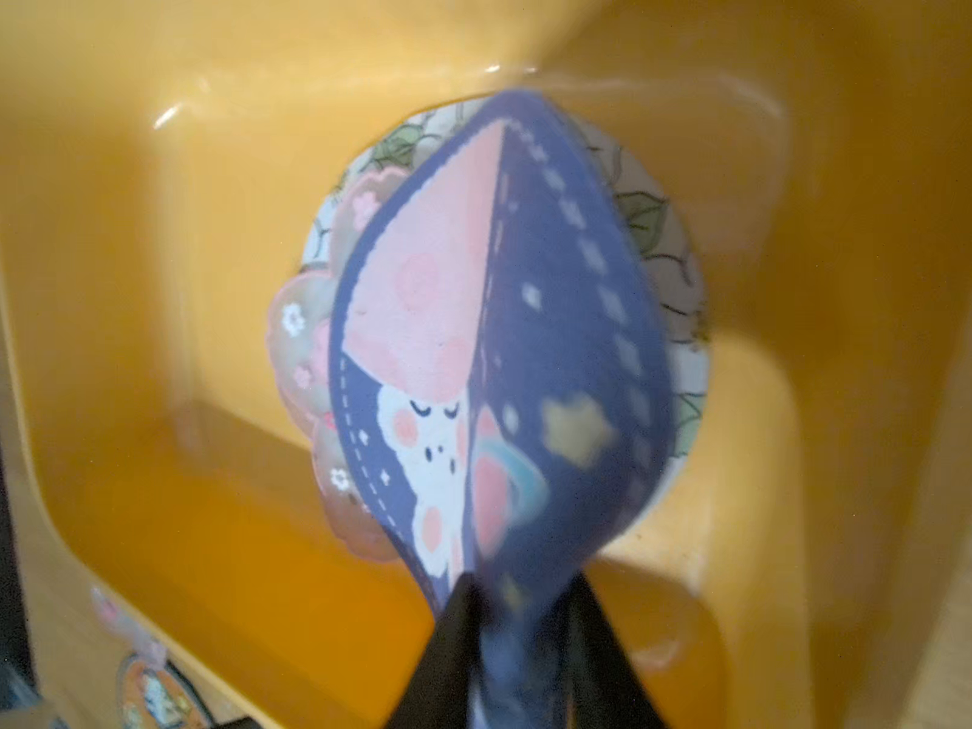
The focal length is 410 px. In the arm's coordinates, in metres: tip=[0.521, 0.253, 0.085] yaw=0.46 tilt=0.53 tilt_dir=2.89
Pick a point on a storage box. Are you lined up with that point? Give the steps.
Storage box: pixel (109, 253)
Where the gripper would land: (507, 595)
Gap right in the picture ≈ -0.252 m
Gap up in the picture ≈ 0.089 m
Picture right, in the arm's axes = (cos(yaw), sin(yaw)) = (cos(0.46), sin(0.46)) = (0.896, 0.444)
Picture up, in the arm's axes = (-sin(yaw), cos(yaw)) = (-0.444, 0.896)
Move = gap right × picture right + gap up × picture up = -0.252 × (0.896, 0.444) + 0.089 × (-0.444, 0.896) = (-0.265, -0.032) m
Target = tip + move = (0.521, 0.253) + (-0.265, -0.032) = (0.256, 0.221) m
Length of the move = √((-0.265)² + (-0.032)²) = 0.267 m
Lined up (within 0.02 m)? 0.267 ≥ 0.02, so no
